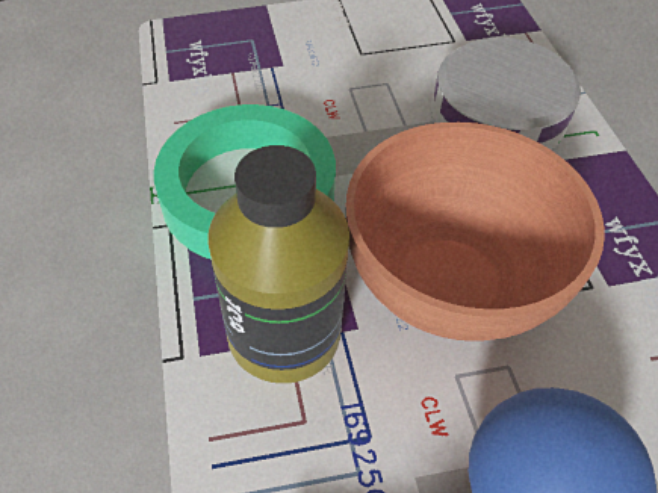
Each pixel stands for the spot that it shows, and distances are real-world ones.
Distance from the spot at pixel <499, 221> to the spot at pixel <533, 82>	10.1cm
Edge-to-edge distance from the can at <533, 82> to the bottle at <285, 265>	13.6cm
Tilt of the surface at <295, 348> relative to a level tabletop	90 degrees
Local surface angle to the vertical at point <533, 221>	31 degrees
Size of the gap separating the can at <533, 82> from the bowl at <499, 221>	4.0cm
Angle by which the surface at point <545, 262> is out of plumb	34 degrees
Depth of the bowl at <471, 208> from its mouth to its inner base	5.7cm
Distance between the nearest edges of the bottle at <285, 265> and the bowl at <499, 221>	0.6cm
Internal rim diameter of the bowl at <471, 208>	10.8cm
